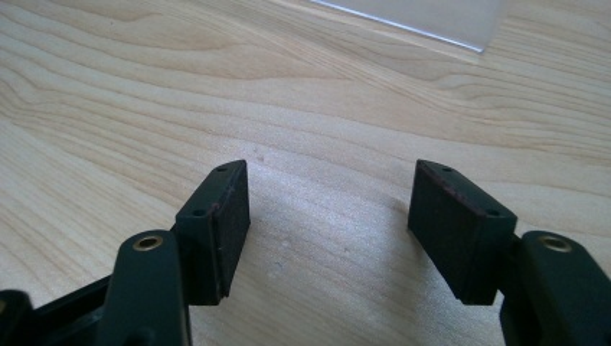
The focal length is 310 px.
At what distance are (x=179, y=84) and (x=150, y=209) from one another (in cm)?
6.3

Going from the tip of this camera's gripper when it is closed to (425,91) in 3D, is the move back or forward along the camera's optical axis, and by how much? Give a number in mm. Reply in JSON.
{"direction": "forward", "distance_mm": 31}

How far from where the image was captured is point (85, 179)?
123 mm

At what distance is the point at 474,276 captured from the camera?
0.071 meters

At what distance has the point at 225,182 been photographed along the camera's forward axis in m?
0.081

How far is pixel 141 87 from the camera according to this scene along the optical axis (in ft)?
0.481

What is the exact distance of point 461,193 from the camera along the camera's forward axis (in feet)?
0.248

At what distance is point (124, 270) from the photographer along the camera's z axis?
0.181 feet

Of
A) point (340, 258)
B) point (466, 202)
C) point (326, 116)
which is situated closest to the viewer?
point (466, 202)

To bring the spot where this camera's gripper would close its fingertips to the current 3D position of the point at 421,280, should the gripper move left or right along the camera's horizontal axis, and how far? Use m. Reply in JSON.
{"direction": "right", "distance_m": 0.030}

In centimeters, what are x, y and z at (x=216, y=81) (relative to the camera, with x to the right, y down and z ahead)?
(-4.2, -4.3, 14.8)

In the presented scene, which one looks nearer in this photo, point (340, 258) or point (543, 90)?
point (340, 258)

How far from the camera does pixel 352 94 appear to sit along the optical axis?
0.143 m

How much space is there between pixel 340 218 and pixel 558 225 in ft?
0.258

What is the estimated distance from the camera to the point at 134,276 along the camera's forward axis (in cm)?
5.4

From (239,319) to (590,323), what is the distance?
0.085m

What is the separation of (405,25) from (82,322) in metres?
0.178

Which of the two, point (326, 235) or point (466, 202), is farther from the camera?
point (326, 235)

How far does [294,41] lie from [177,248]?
130mm

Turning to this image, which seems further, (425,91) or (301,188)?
(425,91)

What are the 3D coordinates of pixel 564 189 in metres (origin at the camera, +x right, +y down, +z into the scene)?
(0.100, 0.007, 0.119)

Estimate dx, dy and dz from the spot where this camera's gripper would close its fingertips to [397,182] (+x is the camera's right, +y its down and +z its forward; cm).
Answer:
(2.7, -0.3, 0.9)

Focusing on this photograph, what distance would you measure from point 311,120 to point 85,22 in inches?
5.54

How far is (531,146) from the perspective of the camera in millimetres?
129

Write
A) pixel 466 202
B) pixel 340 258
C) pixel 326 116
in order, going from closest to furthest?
pixel 466 202, pixel 340 258, pixel 326 116

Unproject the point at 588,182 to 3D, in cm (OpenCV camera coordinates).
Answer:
(11.0, 0.4, 12.1)

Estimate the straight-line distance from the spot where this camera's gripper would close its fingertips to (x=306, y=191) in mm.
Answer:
11
